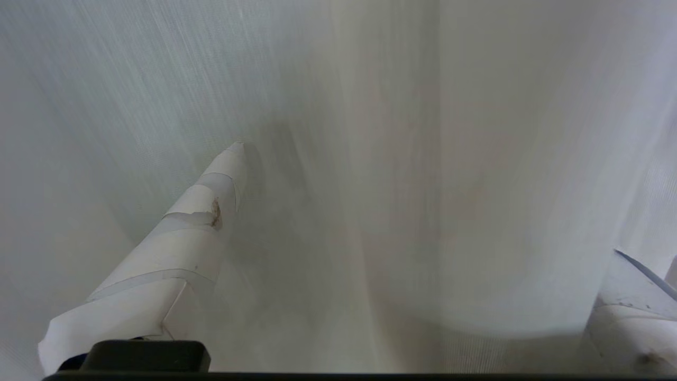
> If I'm looking through this camera, how far away is the spot at (239, 107) (inches)? No need to be exact. Number only.
6
> What's the camera depth reading for the spot at (246, 114) (inches)? No need to be exact. Number only.
6
> Is the spot at (214, 33) nearer to the camera than the spot at (126, 155), or the other way round?
spot at (214, 33)
> Need depth of the spot at (282, 79) from the camera. Measure in inches. No need to be exact. Number only.
5
> How long would a straight line from the spot at (239, 107) to the spot at (214, 33) be (inches)? No need to be exact. Number only.
1
> What distance separates the spot at (182, 127) from the camera (inches)? No need to be exact. Number only.
6
> what is distance between the spot at (126, 155) and the spot at (282, 79)
Measure in inches. No need to be exact. Number only.
3
